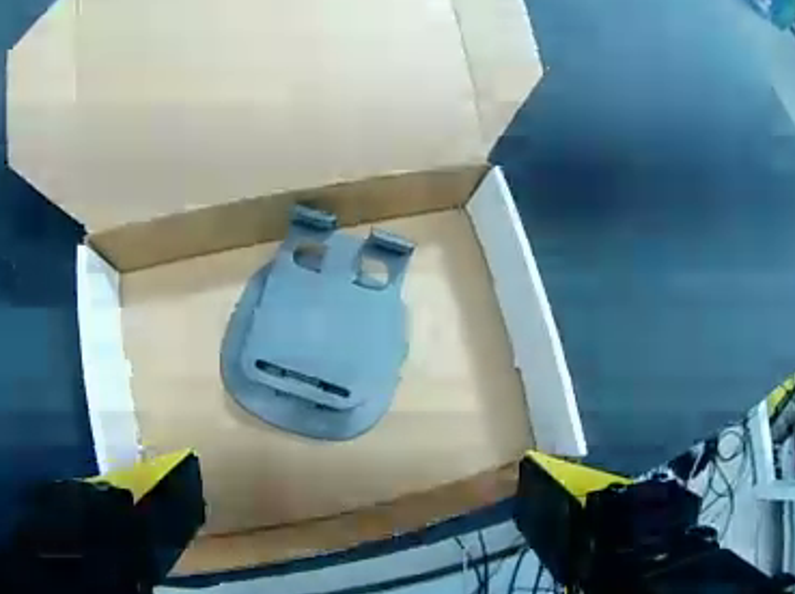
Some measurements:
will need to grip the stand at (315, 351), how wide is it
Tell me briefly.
Roughly 8.1 centimetres.

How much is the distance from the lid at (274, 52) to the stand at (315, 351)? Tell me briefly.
Around 13.9 centimetres, point to point.

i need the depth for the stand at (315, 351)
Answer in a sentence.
The camera is 19.0 centimetres from the stand at (315, 351).

